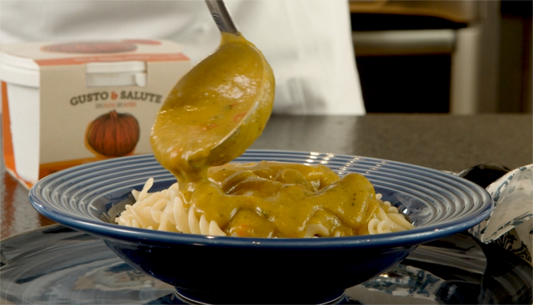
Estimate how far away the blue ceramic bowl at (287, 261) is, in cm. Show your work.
Edge pixels: (31, 206), (491, 206)
Actual span ≈ 30.5 cm
Span in the image = 491 - 31 = 460 px
Focal length ≈ 1550 px
Depth = focal length * actual span / span in the image = 1550 * 30.5 / 460 = 102.8 cm
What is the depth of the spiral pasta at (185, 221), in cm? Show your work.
Edge pixels: (124, 206), (414, 227)
Actual span ≈ 20.9 cm
Span in the image = sqrt((414 - 124)^2 + (227 - 206)^2) = 291 px
Depth = focal length * actual span / span in the image = 1550 * 20.9 / 291 = 111.3 cm
